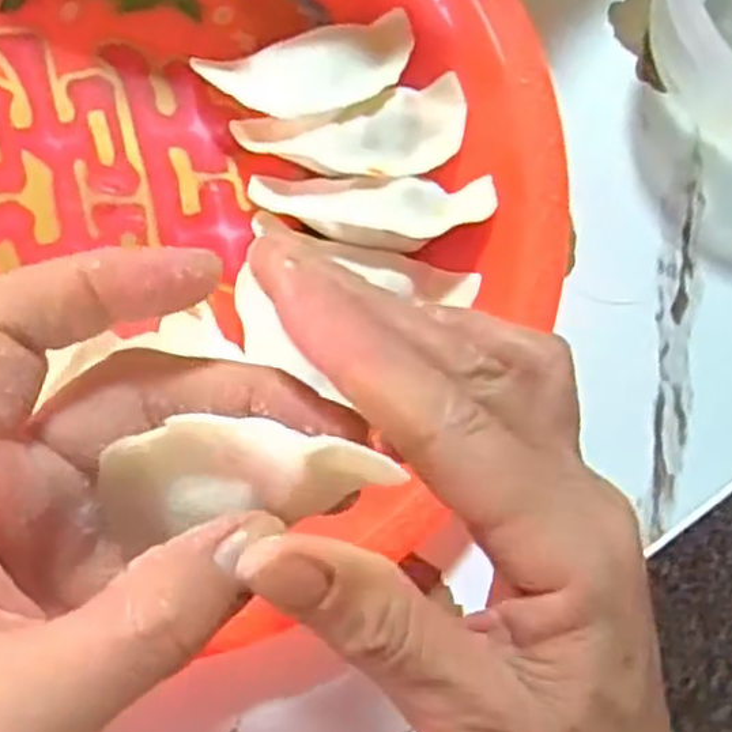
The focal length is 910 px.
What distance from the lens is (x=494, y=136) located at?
32.6 cm

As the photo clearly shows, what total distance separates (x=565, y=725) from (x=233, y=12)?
262 millimetres

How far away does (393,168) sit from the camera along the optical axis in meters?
0.31

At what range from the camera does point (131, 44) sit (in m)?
0.33

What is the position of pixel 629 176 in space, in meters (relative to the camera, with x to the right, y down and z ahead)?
(0.097, -0.068, 0.352)

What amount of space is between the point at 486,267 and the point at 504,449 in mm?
149

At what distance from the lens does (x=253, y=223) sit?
0.32 metres

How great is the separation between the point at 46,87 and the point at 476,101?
0.15 meters

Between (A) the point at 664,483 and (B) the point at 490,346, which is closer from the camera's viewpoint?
(B) the point at 490,346

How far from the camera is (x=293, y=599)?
6.40 inches

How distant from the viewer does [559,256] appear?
310 mm

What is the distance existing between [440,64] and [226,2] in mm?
78

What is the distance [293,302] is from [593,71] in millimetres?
228

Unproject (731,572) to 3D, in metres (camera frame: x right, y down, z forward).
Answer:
(0.404, 0.231, 1.008)

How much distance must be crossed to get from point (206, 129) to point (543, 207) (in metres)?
0.12

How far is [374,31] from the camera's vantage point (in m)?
0.33

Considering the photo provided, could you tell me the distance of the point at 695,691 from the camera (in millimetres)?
992

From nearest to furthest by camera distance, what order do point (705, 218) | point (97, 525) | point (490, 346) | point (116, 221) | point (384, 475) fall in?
point (384, 475), point (97, 525), point (490, 346), point (116, 221), point (705, 218)

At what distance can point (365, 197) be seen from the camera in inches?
12.12

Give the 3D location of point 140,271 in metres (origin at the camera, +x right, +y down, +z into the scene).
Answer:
(-0.044, -0.018, 0.177)

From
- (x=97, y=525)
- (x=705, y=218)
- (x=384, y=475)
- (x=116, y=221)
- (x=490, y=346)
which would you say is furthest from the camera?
(x=705, y=218)

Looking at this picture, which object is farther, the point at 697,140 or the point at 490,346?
the point at 697,140

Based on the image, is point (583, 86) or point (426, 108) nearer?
point (426, 108)
